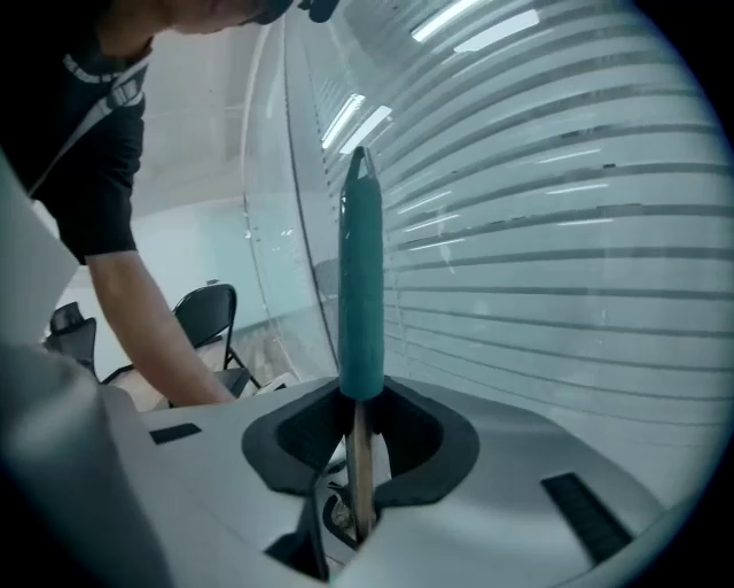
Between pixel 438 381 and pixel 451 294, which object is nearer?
pixel 451 294

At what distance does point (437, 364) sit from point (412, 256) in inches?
4.45

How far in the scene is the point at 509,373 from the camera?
0.340 ft

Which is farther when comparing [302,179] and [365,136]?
[302,179]

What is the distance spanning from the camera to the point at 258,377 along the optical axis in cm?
128.3

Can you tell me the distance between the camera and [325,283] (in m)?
0.309

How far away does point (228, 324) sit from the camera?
2.089ft

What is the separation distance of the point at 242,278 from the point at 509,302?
3450 millimetres

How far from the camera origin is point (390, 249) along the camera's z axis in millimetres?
185

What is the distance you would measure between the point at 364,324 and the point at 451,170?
0.421ft

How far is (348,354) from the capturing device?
8.0 cm

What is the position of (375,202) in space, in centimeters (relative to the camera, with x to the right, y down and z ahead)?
(0.5, -4.1, 7.6)

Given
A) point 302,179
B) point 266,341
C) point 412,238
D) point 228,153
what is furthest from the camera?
point 228,153

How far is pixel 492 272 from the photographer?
105 millimetres

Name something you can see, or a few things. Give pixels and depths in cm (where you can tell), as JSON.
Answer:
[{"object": "glass wall", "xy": [551, 231]}, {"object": "broom", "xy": [361, 288], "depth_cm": 7.7}]

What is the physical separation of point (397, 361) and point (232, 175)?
422.7 cm

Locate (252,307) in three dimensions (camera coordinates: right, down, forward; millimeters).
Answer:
(-2005, 290, 2808)

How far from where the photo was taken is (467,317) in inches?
5.07
